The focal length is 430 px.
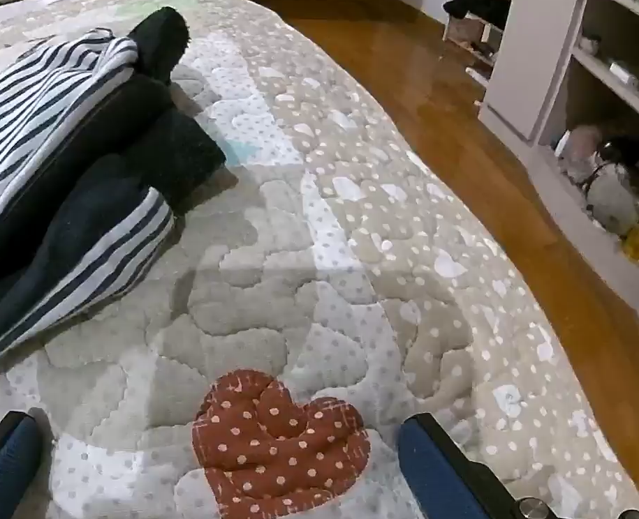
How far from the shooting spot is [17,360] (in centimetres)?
8.9

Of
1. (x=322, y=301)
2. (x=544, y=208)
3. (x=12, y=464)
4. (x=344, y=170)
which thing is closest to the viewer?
(x=12, y=464)

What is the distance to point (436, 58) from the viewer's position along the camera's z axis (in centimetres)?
204.5

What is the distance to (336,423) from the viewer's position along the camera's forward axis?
10.3 centimetres

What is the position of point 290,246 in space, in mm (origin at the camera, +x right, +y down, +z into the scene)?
(-9, -4, 139)

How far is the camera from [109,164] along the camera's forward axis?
111 mm

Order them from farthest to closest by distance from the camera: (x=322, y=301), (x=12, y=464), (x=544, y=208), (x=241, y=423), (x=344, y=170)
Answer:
1. (x=544, y=208)
2. (x=344, y=170)
3. (x=322, y=301)
4. (x=241, y=423)
5. (x=12, y=464)

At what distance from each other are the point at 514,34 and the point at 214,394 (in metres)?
1.47

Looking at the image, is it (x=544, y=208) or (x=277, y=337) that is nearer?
(x=277, y=337)

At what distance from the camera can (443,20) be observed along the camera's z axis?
2159 mm

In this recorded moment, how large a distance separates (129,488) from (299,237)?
9.3 cm

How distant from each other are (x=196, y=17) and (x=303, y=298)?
10.70 inches

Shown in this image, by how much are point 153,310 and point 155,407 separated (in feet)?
0.10

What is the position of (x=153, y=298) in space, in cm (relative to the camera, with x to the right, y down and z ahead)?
(-4.6, 1.1, 11.3)

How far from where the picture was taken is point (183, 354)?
0.342 feet

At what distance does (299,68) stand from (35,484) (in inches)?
9.82

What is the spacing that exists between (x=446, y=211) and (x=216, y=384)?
0.13 m

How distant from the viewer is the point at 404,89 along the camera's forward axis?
1.62 metres

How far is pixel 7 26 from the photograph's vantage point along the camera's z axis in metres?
0.26

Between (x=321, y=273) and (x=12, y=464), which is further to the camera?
(x=321, y=273)

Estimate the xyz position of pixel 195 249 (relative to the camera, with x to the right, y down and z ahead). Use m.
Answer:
(-0.038, -0.003, 0.128)

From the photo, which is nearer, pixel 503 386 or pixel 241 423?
pixel 241 423

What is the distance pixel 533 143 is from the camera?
1238mm
